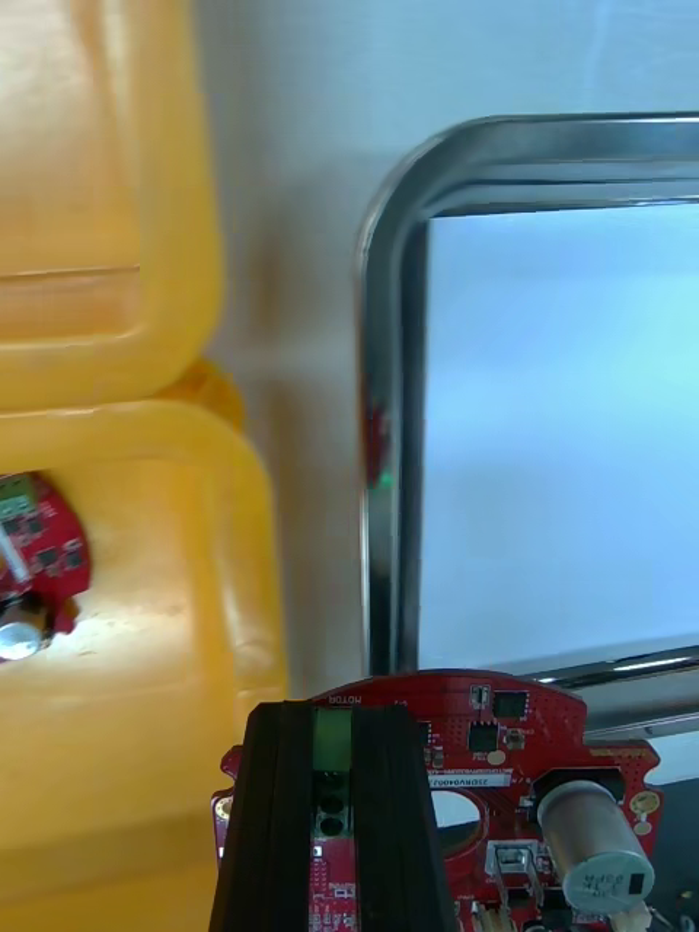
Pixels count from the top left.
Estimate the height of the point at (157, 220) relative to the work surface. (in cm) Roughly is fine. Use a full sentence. Relative to the work surface, the height of the point at (157, 220) is 7 cm.
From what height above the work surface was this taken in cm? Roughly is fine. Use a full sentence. The lens's height over the work surface is 19 cm.
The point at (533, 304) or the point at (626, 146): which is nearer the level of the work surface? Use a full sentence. The one that's lower is the point at (533, 304).
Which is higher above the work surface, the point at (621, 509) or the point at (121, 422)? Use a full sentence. Of the point at (621, 509) and the point at (121, 422), the point at (121, 422) is higher.
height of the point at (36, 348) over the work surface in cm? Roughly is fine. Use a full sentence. The point at (36, 348) is 7 cm above the work surface.
